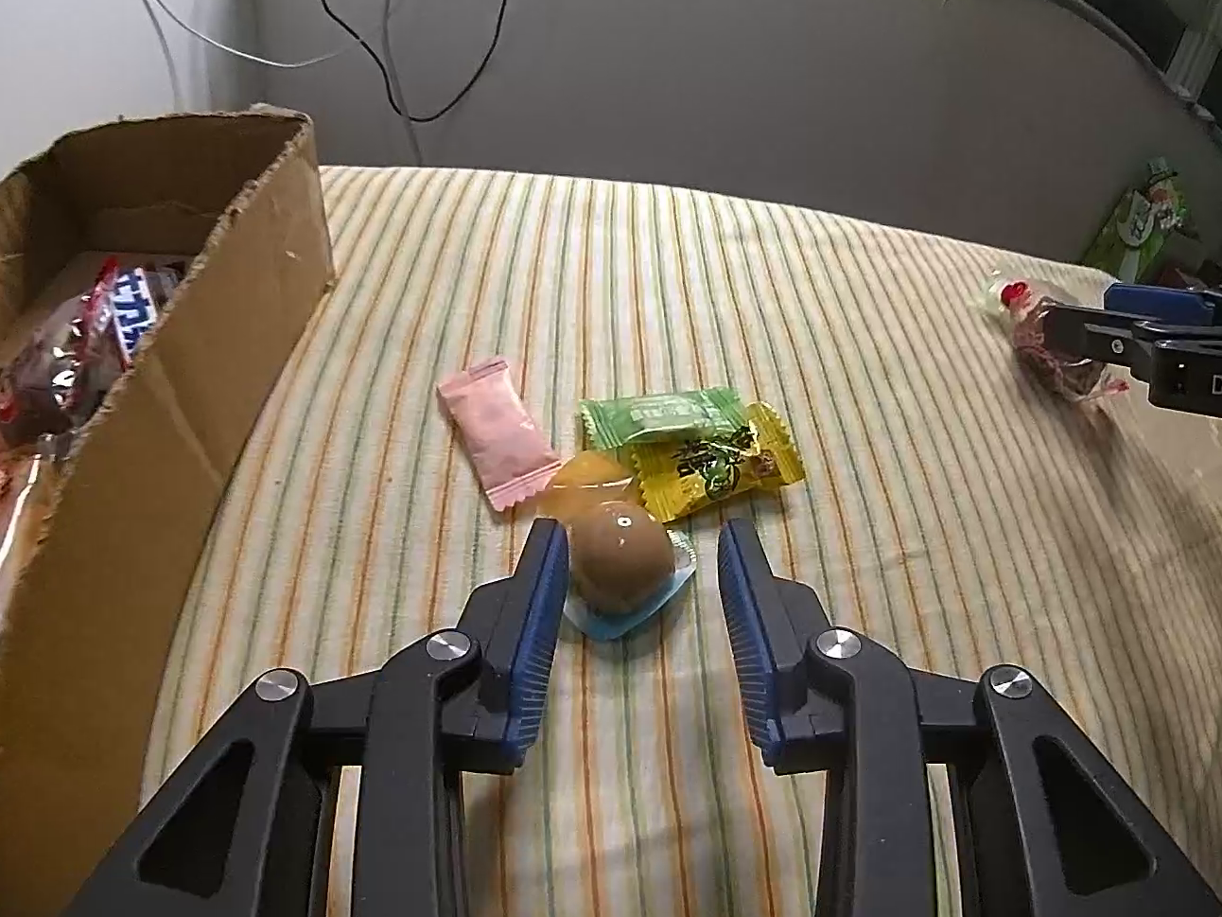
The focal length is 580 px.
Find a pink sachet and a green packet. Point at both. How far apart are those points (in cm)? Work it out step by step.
Pink sachet: pixel (496, 434), depth ≈ 16.0 cm
Green packet: pixel (659, 414), depth ≈ 16.9 cm
Gap in the image plane ≈ 4.6 cm
Depth gap = 16.9 - 16.0 = 0.9 cm
Distance = sqrt(gap in the image plane^2 + depth gap^2) = sqrt(4.6^2 + 0.9^2) = 4.7 cm
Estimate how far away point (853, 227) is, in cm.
28.1
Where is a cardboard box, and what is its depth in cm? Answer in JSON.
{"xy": [211, 362], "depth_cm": 11.5}
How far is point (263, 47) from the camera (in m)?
0.430
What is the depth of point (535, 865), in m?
0.090
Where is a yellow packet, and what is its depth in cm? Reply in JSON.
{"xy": [715, 467], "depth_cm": 16.0}
